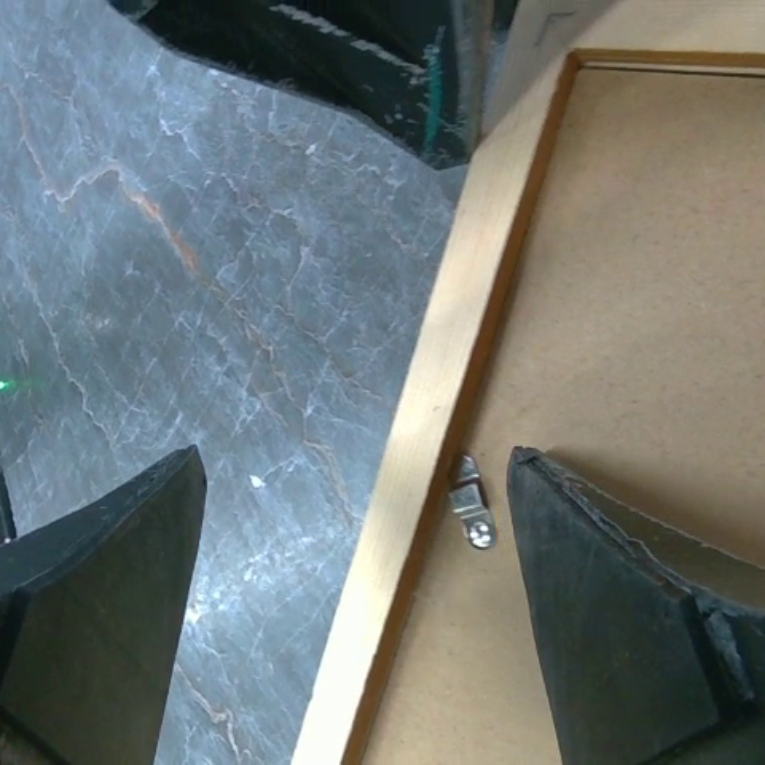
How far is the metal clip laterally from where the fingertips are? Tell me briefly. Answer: 1.1 inches right, more or less.
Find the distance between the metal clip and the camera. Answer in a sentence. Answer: The camera is 6.4 inches from the metal clip.
